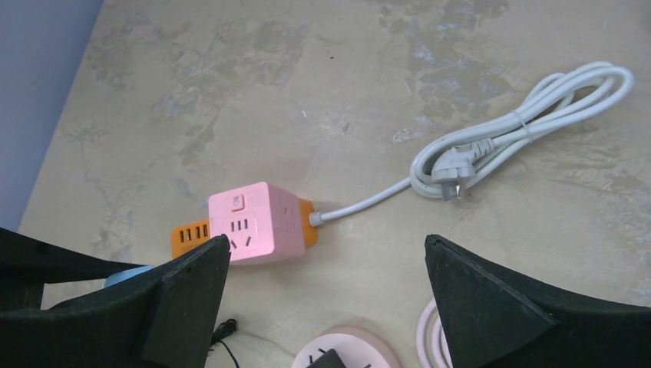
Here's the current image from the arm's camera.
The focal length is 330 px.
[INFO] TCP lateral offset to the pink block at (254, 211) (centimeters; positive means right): -5.9
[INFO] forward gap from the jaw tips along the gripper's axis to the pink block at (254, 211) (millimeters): 87
